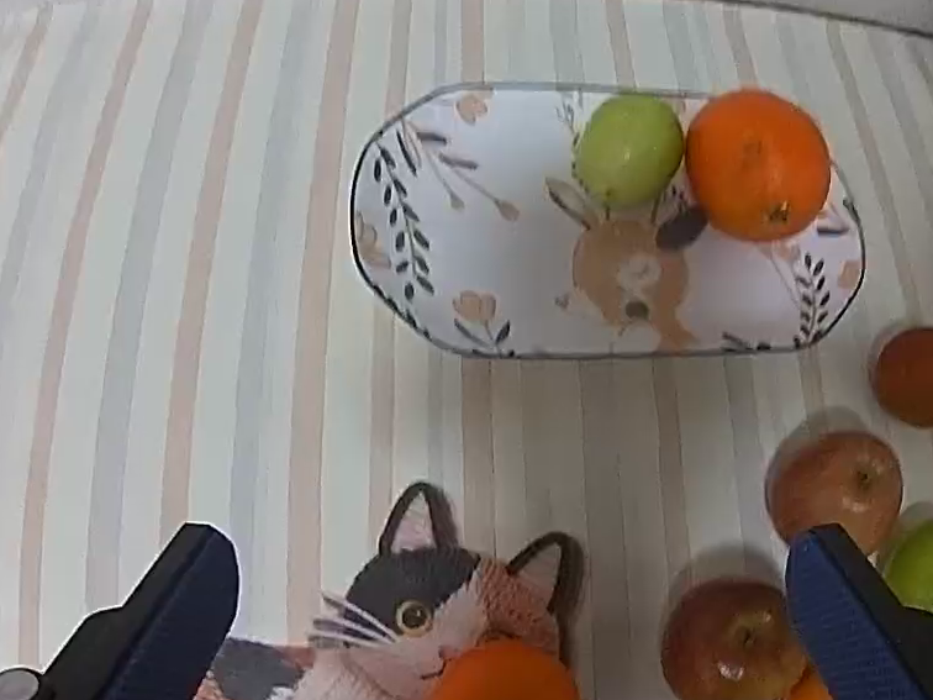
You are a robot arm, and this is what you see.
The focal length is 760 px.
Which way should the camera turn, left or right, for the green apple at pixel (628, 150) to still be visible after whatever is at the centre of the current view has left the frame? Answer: right
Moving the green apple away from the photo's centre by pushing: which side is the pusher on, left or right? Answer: left
